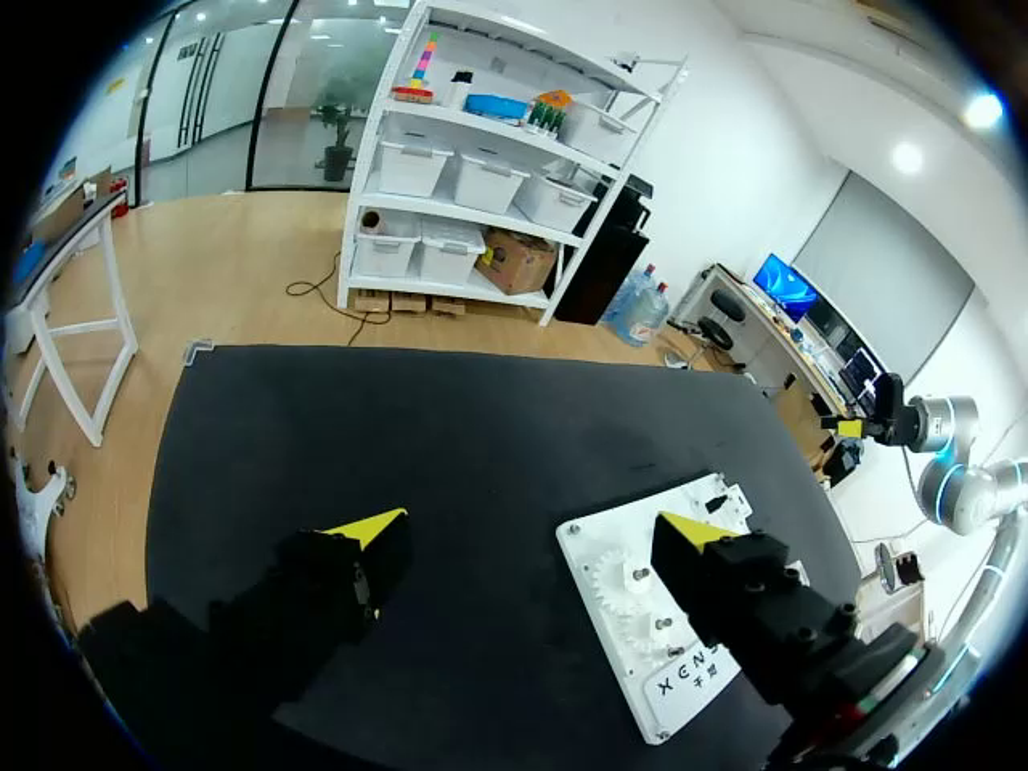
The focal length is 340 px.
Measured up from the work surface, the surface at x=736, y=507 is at 2.3 centimetres.
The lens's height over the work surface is 25.6 centimetres.
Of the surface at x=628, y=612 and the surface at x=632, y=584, the surface at x=632, y=584 is higher.
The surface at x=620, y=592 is 2.1 centimetres above the work surface.
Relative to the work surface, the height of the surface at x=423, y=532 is 0.0 centimetres.
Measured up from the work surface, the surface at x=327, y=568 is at 17.4 centimetres.
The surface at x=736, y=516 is 1.7 centimetres above the work surface.
